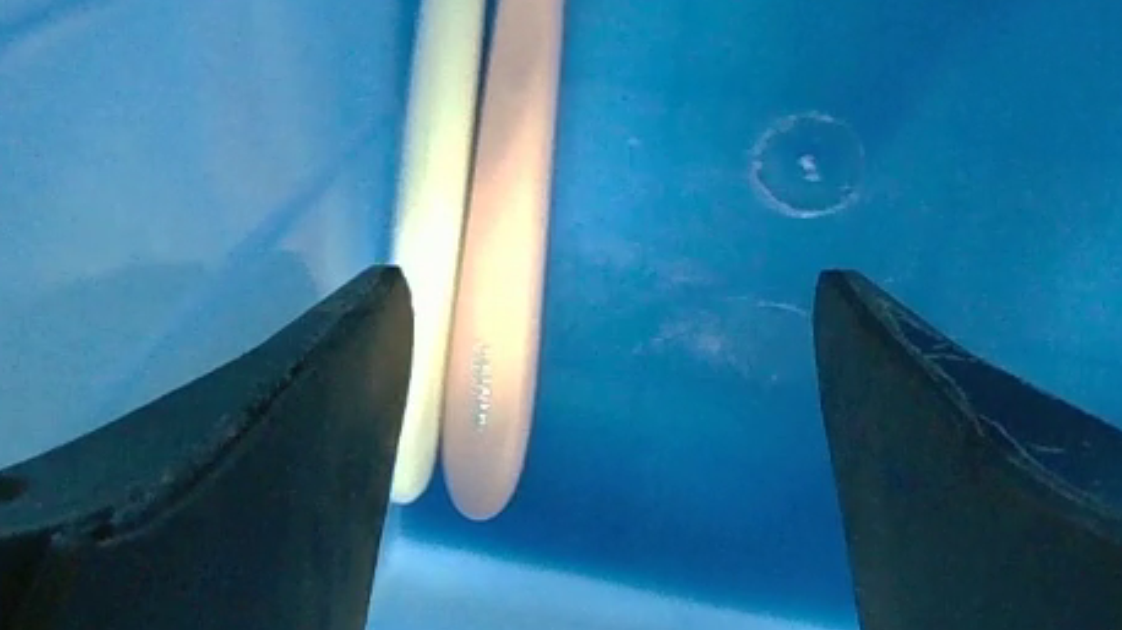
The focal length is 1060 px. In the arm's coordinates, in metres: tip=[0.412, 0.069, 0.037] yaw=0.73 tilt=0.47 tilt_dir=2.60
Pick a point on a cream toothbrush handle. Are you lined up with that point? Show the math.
Cream toothbrush handle: at (491, 378)
Spot straight below the gripper: (633, 207)
Offset right in the picture ≈ -0.026 m
Offset up in the picture ≈ -0.035 m
Picture right, in the arm's axes = (cos(yaw), sin(yaw)) = (cos(0.73), sin(0.73)) = (0.745, 0.667)
Picture up, in the arm's axes = (-sin(yaw), cos(yaw)) = (-0.667, 0.745)
Move = offset right × picture right + offset up × picture up = -0.026 × (0.745, 0.667) + (-0.035) × (-0.667, 0.745) = (0.004, -0.043) m
Goal = tip + move = (0.412, 0.069) + (0.004, -0.043) = (0.416, 0.026) m
Length of the move = √(0.004² + (-0.043)²) = 0.043 m
Lined up (within 0.02 m)? 0.043 ≥ 0.02, so no
